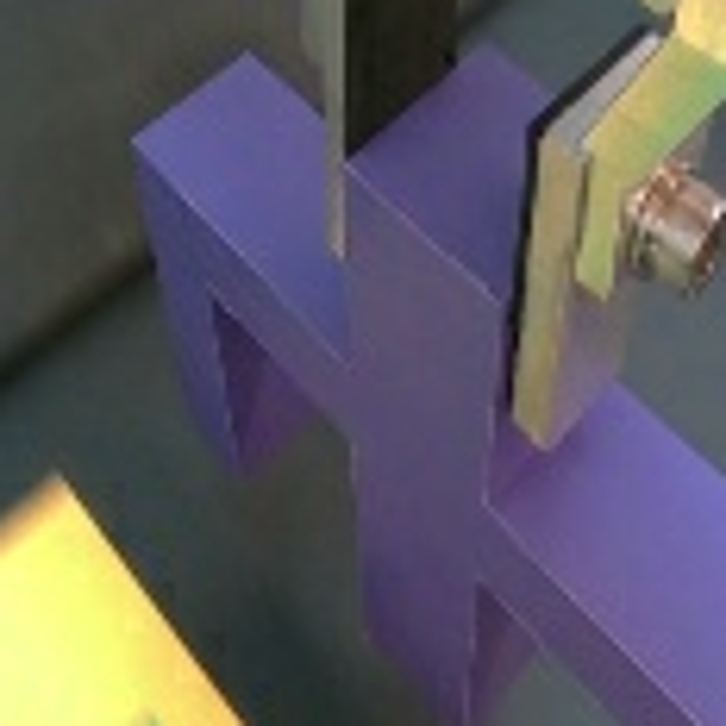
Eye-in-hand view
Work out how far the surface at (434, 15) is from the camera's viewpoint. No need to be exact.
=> 15 cm
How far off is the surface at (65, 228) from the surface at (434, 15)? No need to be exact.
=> 18 cm
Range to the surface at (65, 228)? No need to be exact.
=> 30 cm
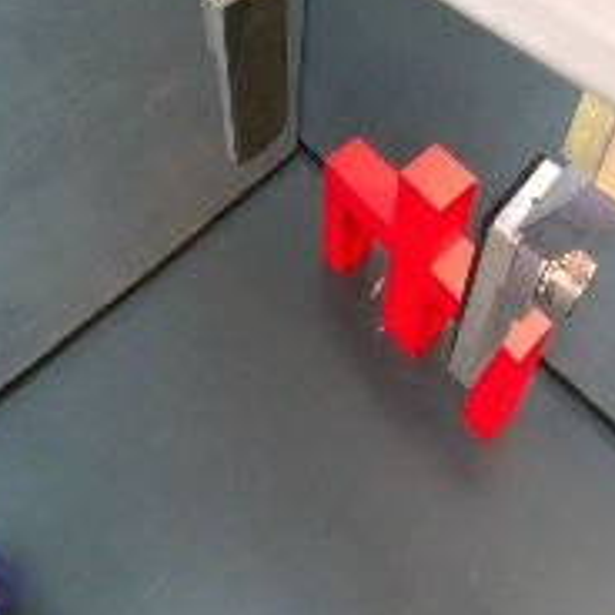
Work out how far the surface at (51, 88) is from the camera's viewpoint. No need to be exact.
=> 35 cm
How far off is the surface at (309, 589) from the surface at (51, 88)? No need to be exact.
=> 29 cm
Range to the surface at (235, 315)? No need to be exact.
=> 37 cm
